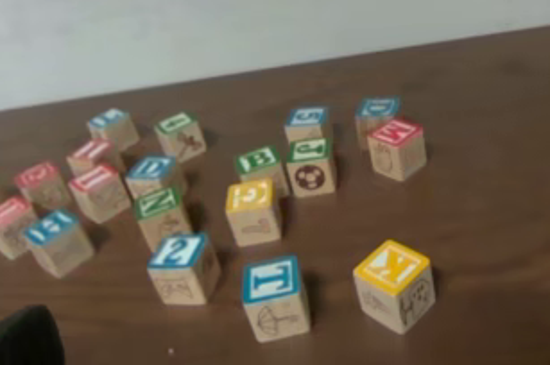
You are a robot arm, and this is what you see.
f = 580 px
**What's the grasp width for the wooden block near (x=393, y=272)?**
1.7 inches

**Distance of the cube near (x=273, y=294) relative to the wooden block near (x=393, y=272)?**
2.5 inches

**How far does the wooden block near (x=393, y=272) lie from the point of view of this shot?**
11.6 inches

**The cube near (x=273, y=294): how wide?**
1.3 inches

